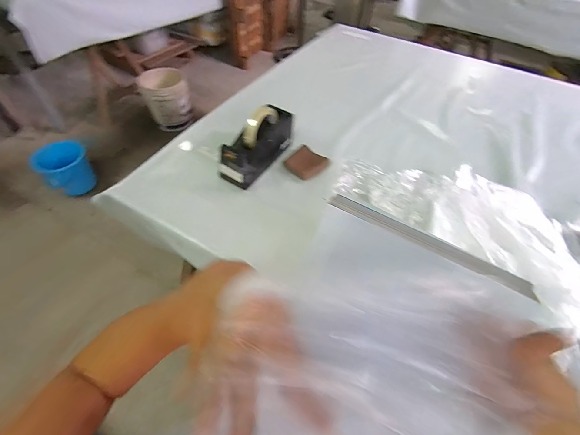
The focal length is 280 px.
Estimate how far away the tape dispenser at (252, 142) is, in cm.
62.4
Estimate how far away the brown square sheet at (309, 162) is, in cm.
66.3
